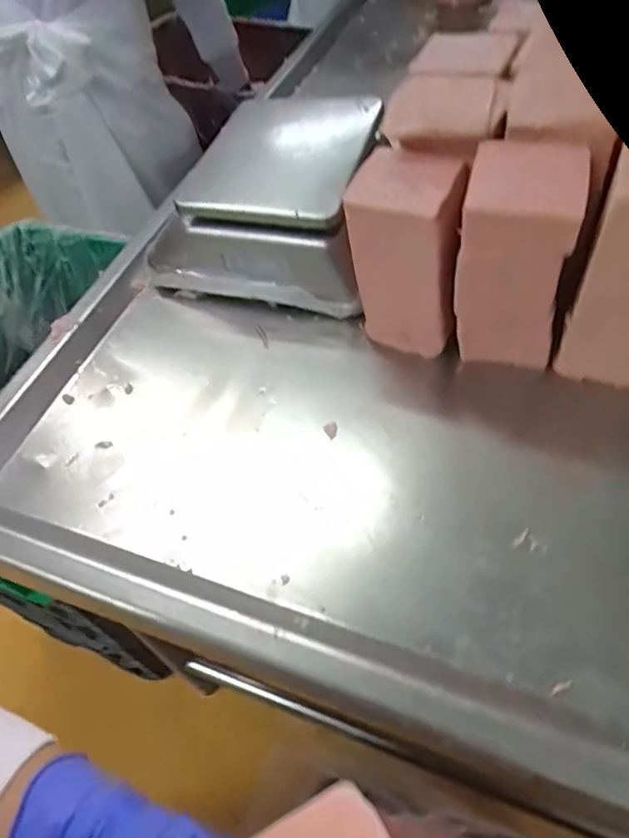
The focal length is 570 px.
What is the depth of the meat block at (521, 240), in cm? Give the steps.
Endpoints: (533, 142), (508, 363)
Actual span ≈ 21.2 cm
Apparent span = √((533 - 508)² + (363 - 142)²) = 222 px
Distance = focal length × actual span / apparent span = 570 × 21.2 / 222 = 54.4 cm
